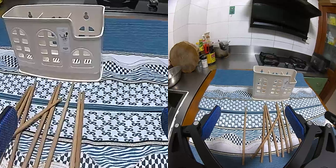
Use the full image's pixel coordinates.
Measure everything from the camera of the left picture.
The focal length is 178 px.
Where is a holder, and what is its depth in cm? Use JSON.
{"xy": [56, 41], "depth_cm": 31.1}
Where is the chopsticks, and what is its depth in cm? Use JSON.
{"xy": [42, 144], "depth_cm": 25.3}
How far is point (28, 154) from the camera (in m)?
0.237
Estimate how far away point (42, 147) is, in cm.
25.0
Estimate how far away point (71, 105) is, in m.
0.318
